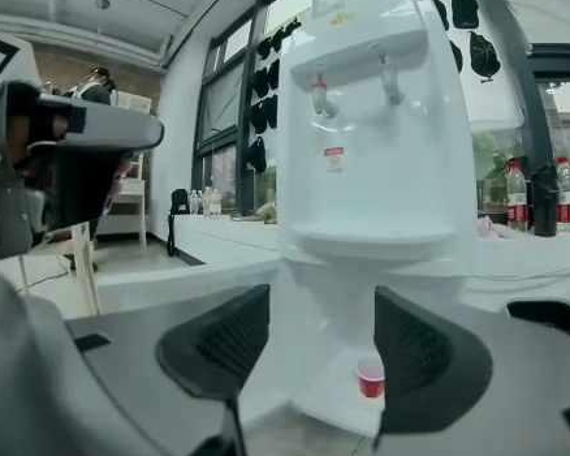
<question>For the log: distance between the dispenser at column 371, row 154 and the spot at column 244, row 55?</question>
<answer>1.90 meters</answer>
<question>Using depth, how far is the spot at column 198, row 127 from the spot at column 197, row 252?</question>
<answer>1.38 meters</answer>
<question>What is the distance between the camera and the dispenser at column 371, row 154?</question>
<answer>0.25 meters</answer>
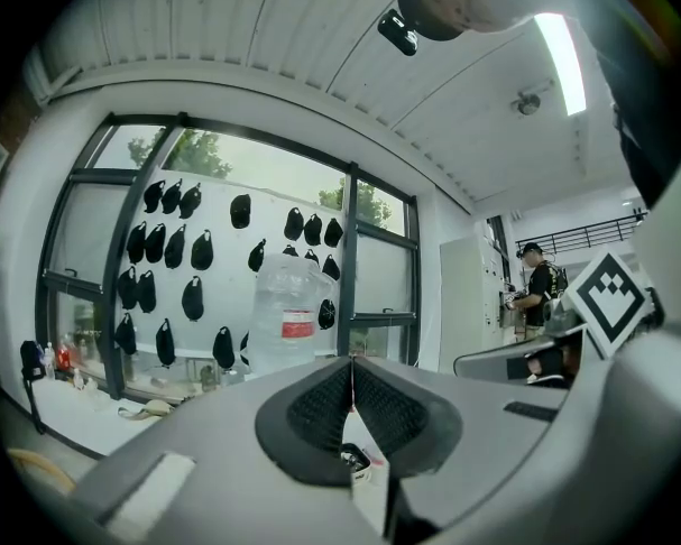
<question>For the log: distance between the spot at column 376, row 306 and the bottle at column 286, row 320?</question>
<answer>1.07 meters</answer>
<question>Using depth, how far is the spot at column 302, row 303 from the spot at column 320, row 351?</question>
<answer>0.81 meters</answer>
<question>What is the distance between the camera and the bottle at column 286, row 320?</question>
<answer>0.57 meters</answer>
